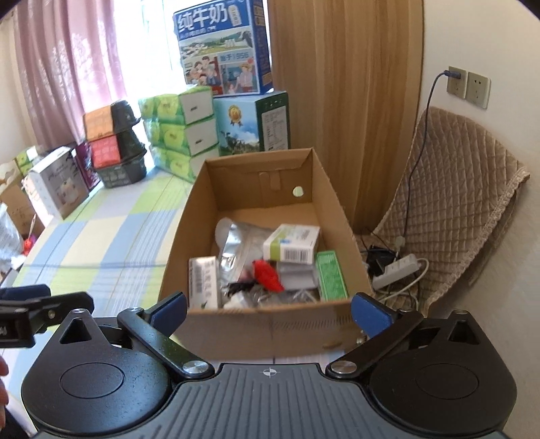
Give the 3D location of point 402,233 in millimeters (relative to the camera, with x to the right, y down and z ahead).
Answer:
(455, -2, 780)

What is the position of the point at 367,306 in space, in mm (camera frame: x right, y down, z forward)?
(45, 33, 106)

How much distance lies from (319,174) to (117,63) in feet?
5.034

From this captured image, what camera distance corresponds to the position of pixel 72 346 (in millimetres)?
52

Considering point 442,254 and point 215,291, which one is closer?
point 215,291

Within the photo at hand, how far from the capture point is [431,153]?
0.600 m

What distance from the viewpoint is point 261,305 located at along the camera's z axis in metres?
0.305

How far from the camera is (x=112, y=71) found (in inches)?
43.51

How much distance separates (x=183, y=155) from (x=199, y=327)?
19.03 inches

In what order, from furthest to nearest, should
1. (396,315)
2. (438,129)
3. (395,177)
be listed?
(395,177), (438,129), (396,315)

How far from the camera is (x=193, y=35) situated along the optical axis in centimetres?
47.2

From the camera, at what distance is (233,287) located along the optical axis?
32.1 centimetres

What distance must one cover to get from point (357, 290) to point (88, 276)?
1.661 ft

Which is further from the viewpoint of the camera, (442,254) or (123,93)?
(123,93)

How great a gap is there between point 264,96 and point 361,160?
0.440 metres

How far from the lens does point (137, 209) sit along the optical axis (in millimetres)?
587

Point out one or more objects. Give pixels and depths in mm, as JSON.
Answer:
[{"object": "red packet", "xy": [268, 275], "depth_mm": 315}, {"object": "stacked tissue packs", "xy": [178, 132], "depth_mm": 552}]

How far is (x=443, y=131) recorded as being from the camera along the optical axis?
0.531 m
